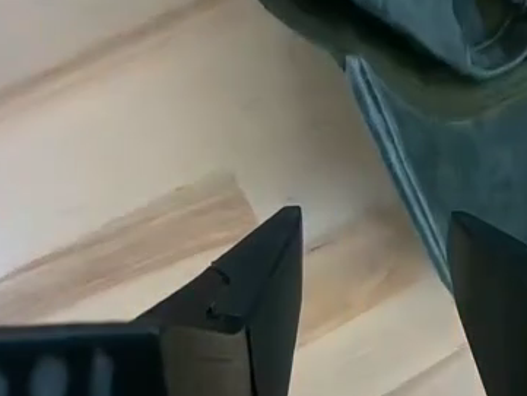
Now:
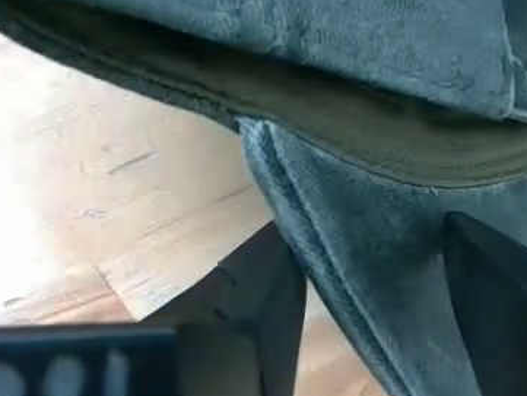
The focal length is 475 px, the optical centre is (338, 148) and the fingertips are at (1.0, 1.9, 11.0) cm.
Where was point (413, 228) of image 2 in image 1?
[427, 143]
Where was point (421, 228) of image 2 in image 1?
[428, 141]
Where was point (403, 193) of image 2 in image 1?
[421, 119]
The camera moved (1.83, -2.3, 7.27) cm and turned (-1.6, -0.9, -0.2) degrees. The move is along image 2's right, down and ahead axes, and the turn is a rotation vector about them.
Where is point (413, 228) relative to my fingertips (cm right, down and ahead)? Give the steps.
Same point in image 1: (427, 143)
Lens distortion: small
Without the rotation = (427, 143) rotated by (1.6, 0.9, 0.2) degrees = (435, 130)
Parallax in y = 130 - 228 = -98 px
Pixels from centre = 130 - 148 = -18 px
Depth = (focal length * move down - pixels from centre * move ahead) / parallax = (475 * (-2.3) - (-18) * 7.27) / (-98) = (-1092.5 - (-130.86)) / (-98) = -961.64 / (-98) = 9.8 cm
Right of the camera = (x - centre x) * depth / focal length = (413 - 338) * 9.8 / 475 = 1.5 cm
Down from the camera = (y - centre y) * depth / focal length = (228 - 148) * 9.8 / 475 = 1.7 cm
Offset = (right, down, depth) - fingertips = (1.5, 1.7, 9.8) - (1.0, 1.9, 11.0) = (0.5, -0.2, -1.2) cm
Is that point where the fingertips would close? yes
